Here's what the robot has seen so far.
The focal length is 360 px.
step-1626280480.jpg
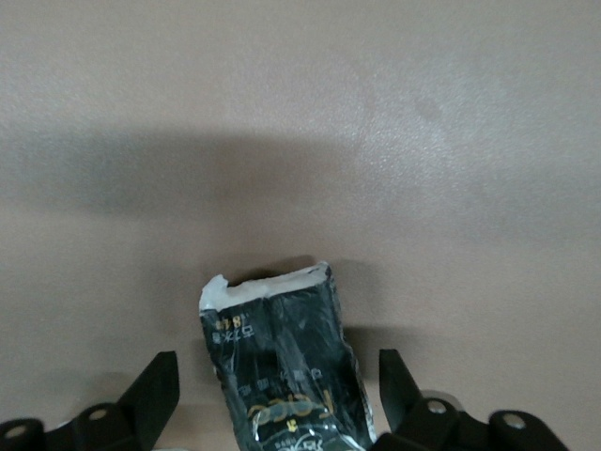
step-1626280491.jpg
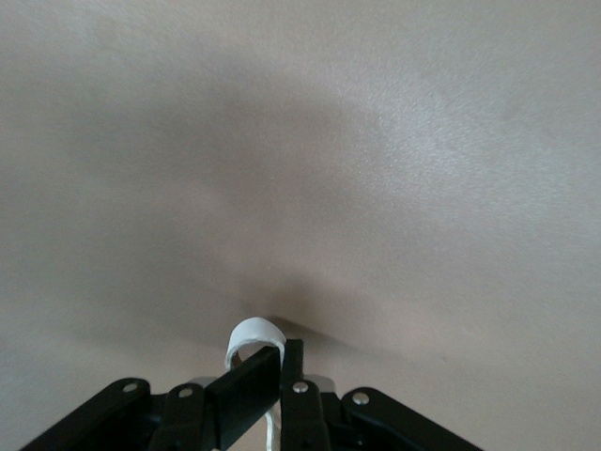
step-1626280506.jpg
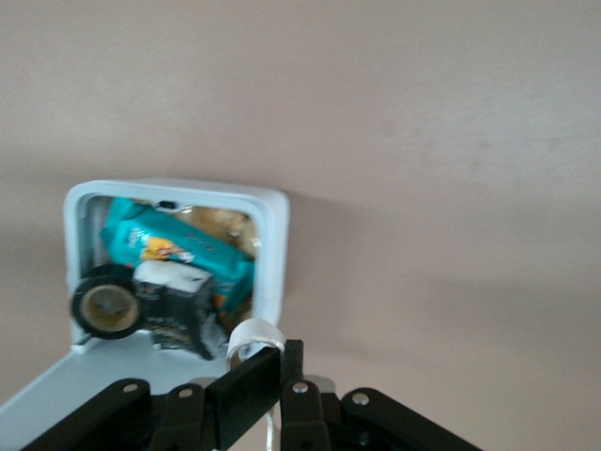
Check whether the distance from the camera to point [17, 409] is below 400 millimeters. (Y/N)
Y
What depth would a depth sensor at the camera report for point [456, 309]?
361 millimeters
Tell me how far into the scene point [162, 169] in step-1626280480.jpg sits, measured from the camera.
139 millimeters
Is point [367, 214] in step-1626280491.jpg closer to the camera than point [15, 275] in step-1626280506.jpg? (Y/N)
Y
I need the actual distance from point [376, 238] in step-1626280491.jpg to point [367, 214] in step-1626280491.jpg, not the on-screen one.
12 millimeters
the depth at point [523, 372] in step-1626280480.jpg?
157 millimeters
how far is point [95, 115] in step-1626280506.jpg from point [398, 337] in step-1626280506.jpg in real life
384 millimeters
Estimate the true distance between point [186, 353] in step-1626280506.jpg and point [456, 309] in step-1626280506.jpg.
258 millimeters
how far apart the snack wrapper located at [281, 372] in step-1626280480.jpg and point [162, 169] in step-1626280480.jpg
87 millimeters
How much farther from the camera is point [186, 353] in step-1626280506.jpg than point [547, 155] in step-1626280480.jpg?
138 millimeters
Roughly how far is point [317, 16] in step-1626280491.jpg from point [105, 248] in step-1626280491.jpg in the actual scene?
134 millimeters
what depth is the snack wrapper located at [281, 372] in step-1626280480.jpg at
126 millimeters
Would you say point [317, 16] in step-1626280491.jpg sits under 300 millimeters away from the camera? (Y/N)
Y
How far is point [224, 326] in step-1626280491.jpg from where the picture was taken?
173 millimeters
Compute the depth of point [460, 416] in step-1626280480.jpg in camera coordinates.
104 millimeters
